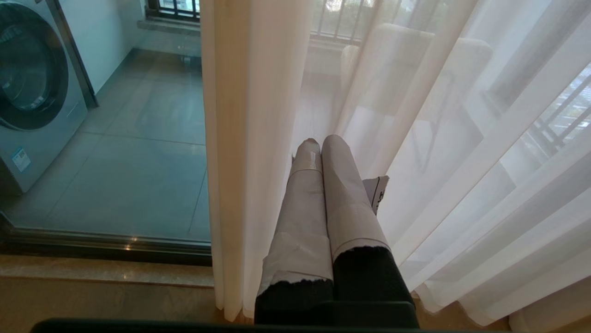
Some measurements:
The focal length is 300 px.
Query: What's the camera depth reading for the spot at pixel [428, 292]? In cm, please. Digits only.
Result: 106.8
